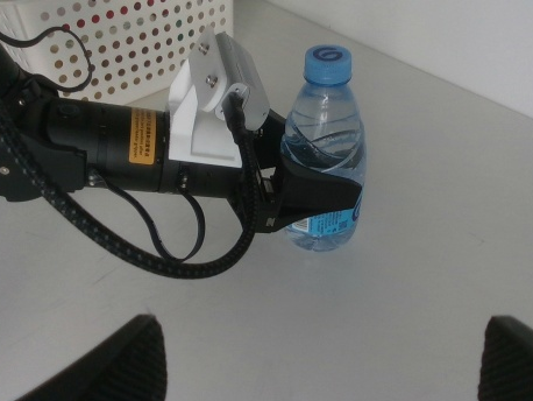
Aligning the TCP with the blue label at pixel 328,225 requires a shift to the right.
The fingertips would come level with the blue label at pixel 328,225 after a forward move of 30.0 cm.
